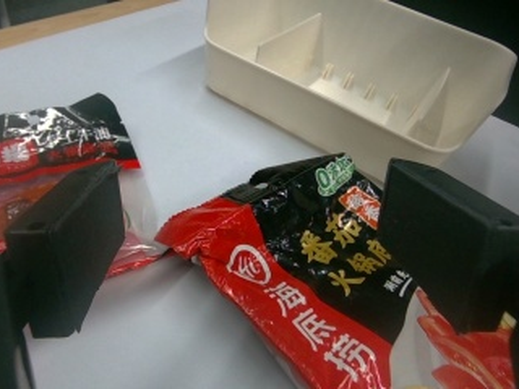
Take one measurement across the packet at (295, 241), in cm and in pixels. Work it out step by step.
Real span ≈ 12.2 cm
Endpoints: (240, 185), (393, 342)
Apparent span = √((393 − 240)² + (342 − 185)²) = 219 px
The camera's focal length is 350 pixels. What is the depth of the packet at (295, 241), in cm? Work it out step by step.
Depth = focal length × real span / apparent span = 350 × 12.2 / 219 = 19.5 cm
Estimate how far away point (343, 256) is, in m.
0.211
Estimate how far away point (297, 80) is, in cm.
37.5
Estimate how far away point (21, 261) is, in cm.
7.0
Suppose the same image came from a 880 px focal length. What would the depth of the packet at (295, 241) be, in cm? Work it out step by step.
Depth = focal length × real span / apparent span = 880 × 12.2 / 219 = 49.0 cm
